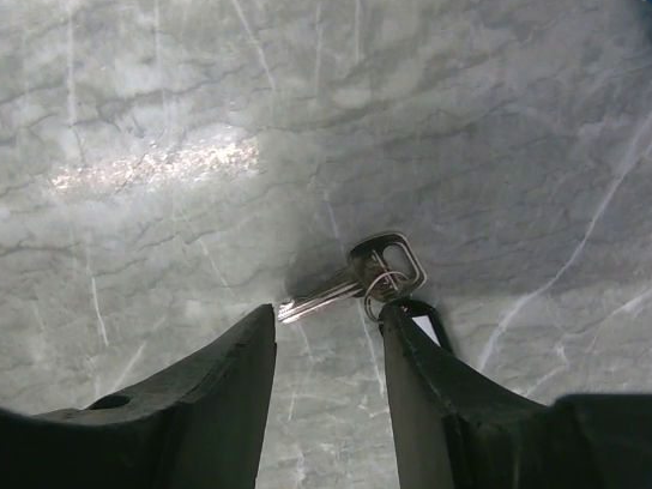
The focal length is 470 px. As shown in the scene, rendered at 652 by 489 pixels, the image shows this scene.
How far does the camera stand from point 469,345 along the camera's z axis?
168 mm

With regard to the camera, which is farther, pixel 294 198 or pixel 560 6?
pixel 294 198

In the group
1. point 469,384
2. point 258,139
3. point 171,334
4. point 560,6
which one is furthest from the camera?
point 171,334

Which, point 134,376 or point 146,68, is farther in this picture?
point 134,376

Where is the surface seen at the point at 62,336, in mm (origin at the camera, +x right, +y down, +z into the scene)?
(-98, 34, 177)

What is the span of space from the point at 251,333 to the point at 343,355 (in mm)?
66

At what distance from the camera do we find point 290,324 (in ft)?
0.551

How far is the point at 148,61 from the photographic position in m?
0.125

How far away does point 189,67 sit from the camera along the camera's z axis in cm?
12.5

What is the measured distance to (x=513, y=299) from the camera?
157 millimetres

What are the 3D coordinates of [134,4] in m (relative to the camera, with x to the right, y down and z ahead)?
(-0.047, -0.059, 0.118)

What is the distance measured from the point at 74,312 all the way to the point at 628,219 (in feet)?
0.616

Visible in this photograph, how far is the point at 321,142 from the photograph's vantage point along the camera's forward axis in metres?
0.133

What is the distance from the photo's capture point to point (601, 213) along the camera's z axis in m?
0.139

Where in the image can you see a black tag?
[426,325]

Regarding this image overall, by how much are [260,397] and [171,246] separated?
0.196ft

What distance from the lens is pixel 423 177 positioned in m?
0.137

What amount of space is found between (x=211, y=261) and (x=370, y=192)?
5.7 cm
